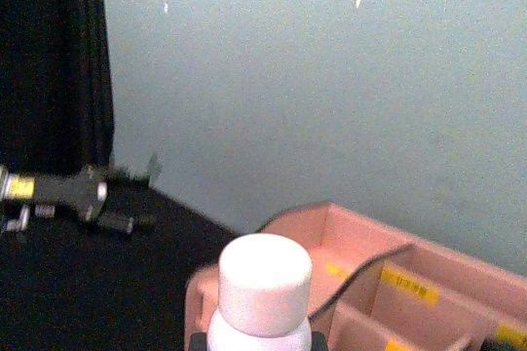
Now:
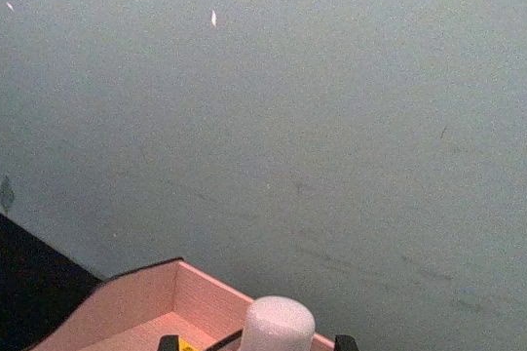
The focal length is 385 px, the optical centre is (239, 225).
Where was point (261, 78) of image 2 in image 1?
[401, 49]
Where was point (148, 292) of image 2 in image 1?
[303, 229]
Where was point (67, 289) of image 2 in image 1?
[214, 239]
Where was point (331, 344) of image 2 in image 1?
[470, 264]
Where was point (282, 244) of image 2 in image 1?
[415, 194]
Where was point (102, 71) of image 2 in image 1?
[248, 55]
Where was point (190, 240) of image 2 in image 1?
[325, 195]
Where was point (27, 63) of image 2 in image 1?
[178, 54]
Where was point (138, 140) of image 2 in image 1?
[280, 112]
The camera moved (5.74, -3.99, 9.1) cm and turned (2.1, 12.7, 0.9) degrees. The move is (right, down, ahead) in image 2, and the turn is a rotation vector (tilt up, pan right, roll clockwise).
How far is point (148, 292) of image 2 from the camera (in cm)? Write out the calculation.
Match in image 1: (303, 229)
Lens distortion: small
Corrected for the turn = (303, 229) rotated by (-2.1, -12.7, -0.9) degrees = (217, 243)
Disparity in x = 217 - 148 = 69 px
Pixels from centre = 217 - 239 = -22 px
Depth = (focal length * move right - pixels from centre * move ahead) / disparity = (385 * 5.74 - (-22) * 9.1) / 69 = (2209.9 - (-200.2)) / 69 = 2410.1 / 69 = 34.9 cm
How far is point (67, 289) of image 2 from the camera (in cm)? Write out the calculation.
Match in image 1: (214, 239)
Lens distortion: small
Corrected for the turn = (214, 239) rotated by (-2.1, -12.7, -0.9) degrees = (126, 255)
Disparity in x = 126 - 67 = 59 px
Pixels from centre = 126 - 239 = -113 px
Depth = (focal length * move right - pixels from centre * move ahead) / disparity = (385 * 5.74 - (-113) * 9.1) / 59 = (2209.9 - (-1028.3)) / 59 = 3238.2 / 59 = 54.9 cm
